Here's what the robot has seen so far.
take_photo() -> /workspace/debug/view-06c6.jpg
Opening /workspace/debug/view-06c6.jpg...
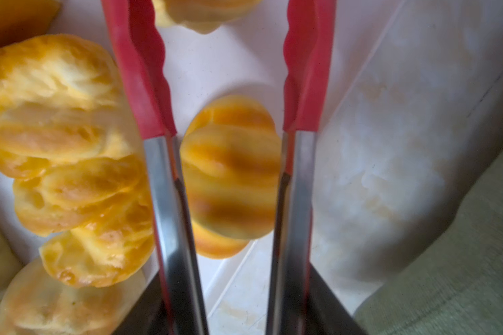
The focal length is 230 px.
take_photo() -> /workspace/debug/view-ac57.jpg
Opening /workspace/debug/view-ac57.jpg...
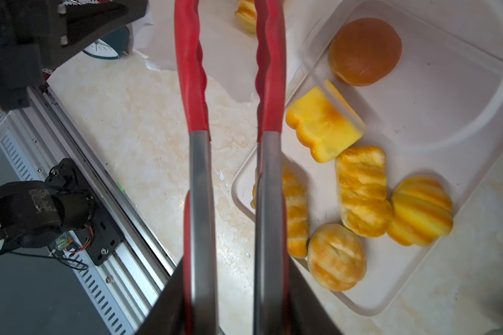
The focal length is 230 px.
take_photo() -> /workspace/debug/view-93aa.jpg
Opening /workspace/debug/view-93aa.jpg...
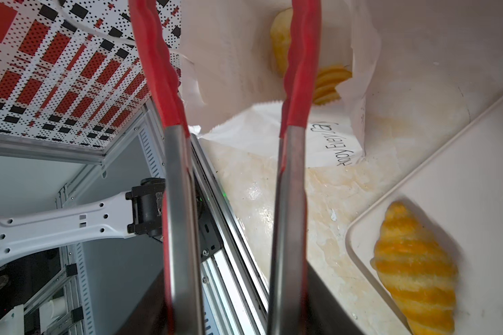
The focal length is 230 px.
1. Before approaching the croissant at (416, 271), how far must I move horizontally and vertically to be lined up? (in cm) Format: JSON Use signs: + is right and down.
{"right_cm": 20.1, "down_cm": 14.6}
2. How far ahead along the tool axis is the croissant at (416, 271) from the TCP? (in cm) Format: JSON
{"value_cm": 10.4}
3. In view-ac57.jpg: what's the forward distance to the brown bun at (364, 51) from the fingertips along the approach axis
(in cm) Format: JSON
{"value_cm": 27.7}
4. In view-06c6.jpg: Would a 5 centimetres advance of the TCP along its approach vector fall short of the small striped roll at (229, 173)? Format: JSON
{"value": false}
